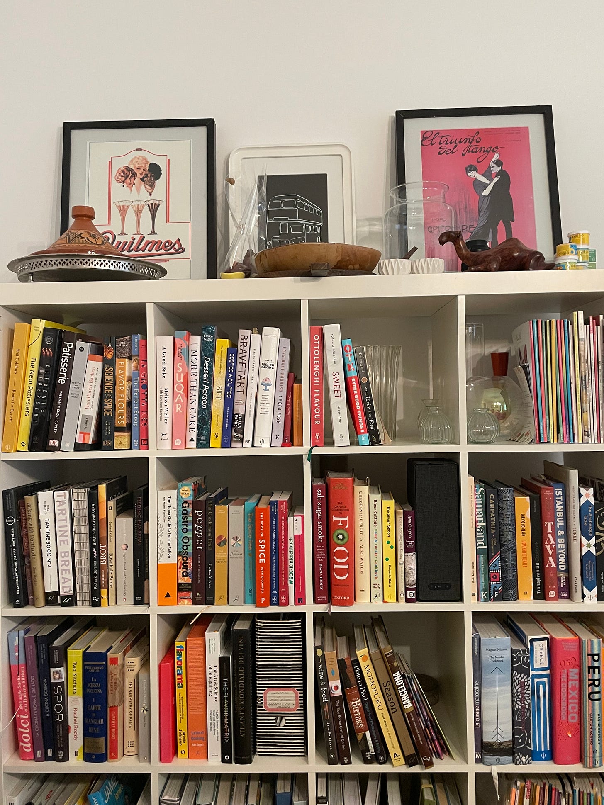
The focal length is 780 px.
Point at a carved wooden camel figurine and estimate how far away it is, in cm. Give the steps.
Position in the image: (498, 255)
Opposite edges: (438, 241), (553, 265)
Apparent size = √((553 - 438)² + (265 - 241)²) = 117 px
True size ≈ 27.2 cm
Depth = focal length · true size / apparent size = 780 · 27.2 / 117 = 181.3 cm
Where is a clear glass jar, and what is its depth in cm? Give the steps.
Position in the image: (420, 223)
Opposite edges: (411, 182), (445, 271)
Apparent size = √((445 - 411)² + (271 - 182)²) = 95 px
True size ≈ 24.6 cm
Depth = focal length · true size / apparent size = 780 · 24.6 / 95 = 202.0 cm
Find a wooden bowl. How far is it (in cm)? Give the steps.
Position in the image: (315, 256)
Opposite edges: (255, 261), (379, 256)
Apparent size = √((379 - 255)² + (261 - 256)²) = 124 px
True size ≈ 28.4 cm
Depth = focal length · true size / apparent size = 780 · 28.4 / 124 = 178.6 cm
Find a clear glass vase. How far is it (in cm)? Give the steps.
Position in the image: (385, 382)
Opposite edges: (381, 344), (393, 440)
Apparent size = √((393 - 381)² + (440 - 344)²) = 97 px
True size ≈ 23.7 cm
Depth = focal length · true size / apparent size = 780 · 23.7 / 97 = 190.6 cm
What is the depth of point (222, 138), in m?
2.128
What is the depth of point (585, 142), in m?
2.083
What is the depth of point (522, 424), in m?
1.832
